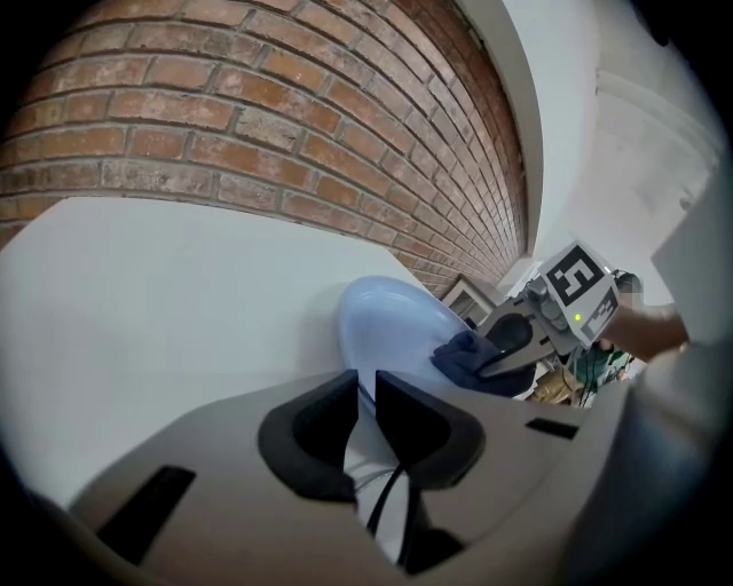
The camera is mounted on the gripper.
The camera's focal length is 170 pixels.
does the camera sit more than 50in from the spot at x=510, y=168 No.
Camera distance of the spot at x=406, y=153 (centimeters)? About 35.6cm.
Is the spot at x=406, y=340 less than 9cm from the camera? No.
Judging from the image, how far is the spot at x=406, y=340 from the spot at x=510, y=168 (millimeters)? Estimated: 958mm.
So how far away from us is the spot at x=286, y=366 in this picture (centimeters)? I'd estimate 13.1cm.
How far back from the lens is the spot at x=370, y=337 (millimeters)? Looks like 182mm.
